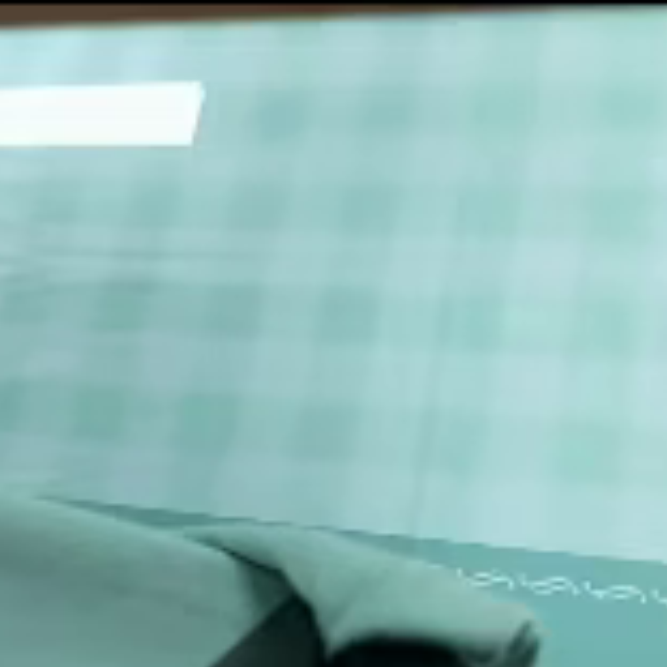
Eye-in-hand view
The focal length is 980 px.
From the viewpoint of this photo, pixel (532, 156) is 64 cm away.
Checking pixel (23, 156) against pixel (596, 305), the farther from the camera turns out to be pixel (23, 156).
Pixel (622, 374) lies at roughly 57 cm from the camera.
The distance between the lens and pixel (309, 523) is 57 cm.
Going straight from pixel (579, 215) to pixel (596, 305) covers 6 cm.
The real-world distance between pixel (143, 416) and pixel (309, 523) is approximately 13 cm.
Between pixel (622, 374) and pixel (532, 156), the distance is 16 cm.
